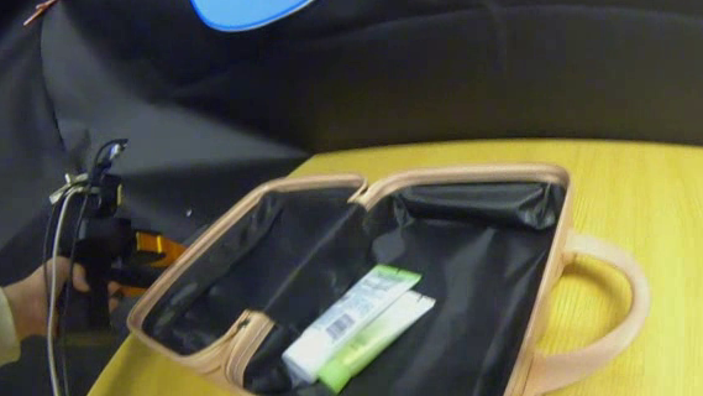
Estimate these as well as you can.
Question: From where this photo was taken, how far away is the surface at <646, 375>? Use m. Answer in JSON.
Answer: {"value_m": 0.19}

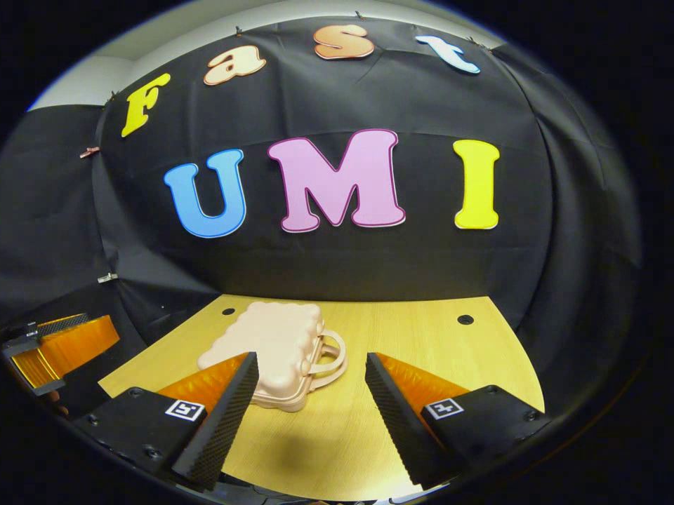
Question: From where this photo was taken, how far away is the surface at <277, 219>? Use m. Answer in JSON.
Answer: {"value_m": 0.67}

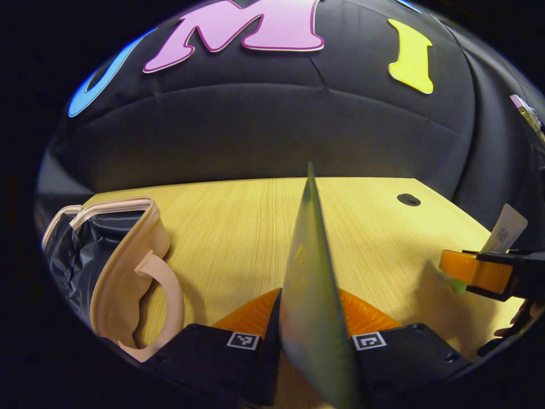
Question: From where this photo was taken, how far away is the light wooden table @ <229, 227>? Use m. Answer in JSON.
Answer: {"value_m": 0.27}

